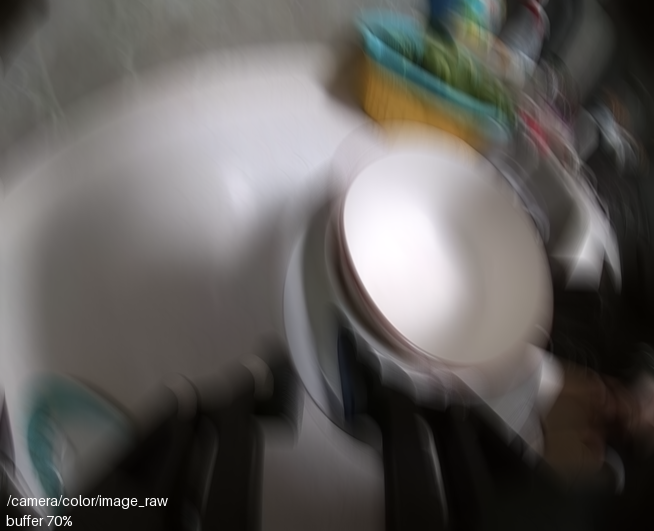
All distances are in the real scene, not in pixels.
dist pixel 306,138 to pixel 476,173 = 8.2 inches
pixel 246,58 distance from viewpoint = 9.7 inches
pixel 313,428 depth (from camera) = 6.6 inches
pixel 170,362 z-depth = 6.5 inches
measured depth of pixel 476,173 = 5.8 inches
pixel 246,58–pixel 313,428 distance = 16.6 inches
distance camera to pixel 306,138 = 11.3 inches
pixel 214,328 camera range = 7.2 inches
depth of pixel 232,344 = 7.1 inches
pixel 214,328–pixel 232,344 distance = 0.8 inches
